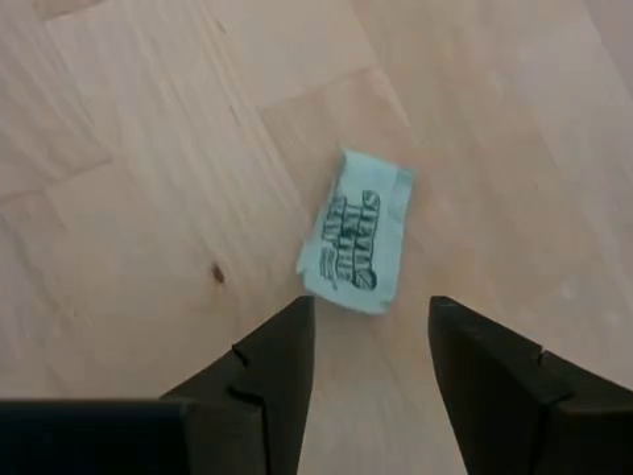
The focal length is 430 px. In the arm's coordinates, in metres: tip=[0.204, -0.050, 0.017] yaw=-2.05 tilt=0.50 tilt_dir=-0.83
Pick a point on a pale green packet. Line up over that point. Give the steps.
Pale green packet: pixel (348, 261)
Where the gripper would land: (344, 307)
Offset right in the picture: about 0.001 m
Offset up in the picture: about 0.015 m
Picture right, in the arm's axes = (cos(yaw), sin(yaw)) = (cos(-2.05), sin(-2.05)) = (-0.461, -0.887)
Picture up, in the arm's axes = (-sin(yaw), cos(yaw)) = (0.887, -0.461)
Move = offset right * picture right + offset up * picture up = 0.001 * (-0.461, -0.887) + 0.015 * (0.887, -0.461) = (0.013, -0.008) m
Goal = tip + move = (0.204, -0.050) + (0.013, -0.008) = (0.217, -0.058) m
Length of the move = sqrt(0.013^2 + (-0.008)^2) = 0.015 m
Lined up already (within 0.02 m)? 0.015 < 0.02, so yes
